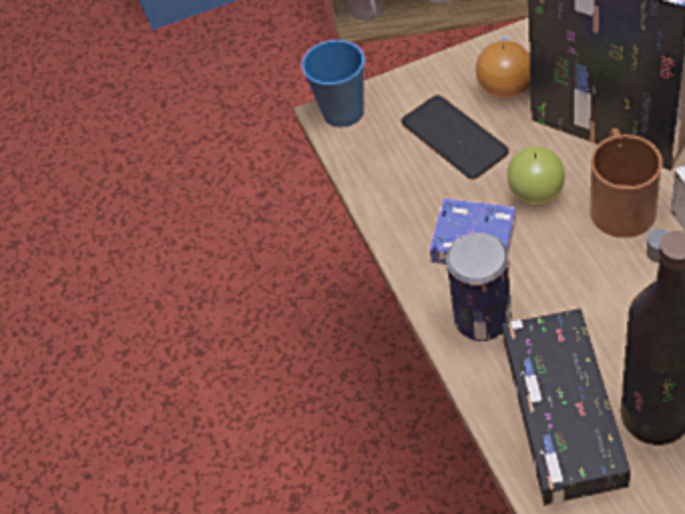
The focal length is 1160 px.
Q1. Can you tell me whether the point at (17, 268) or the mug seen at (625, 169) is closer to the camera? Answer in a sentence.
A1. It looks like the mug seen at (625, 169) is nearer.

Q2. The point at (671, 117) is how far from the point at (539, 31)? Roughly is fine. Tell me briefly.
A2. 0.2 m or so.

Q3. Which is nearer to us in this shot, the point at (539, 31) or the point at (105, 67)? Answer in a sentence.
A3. The closer one is the point at (539, 31).

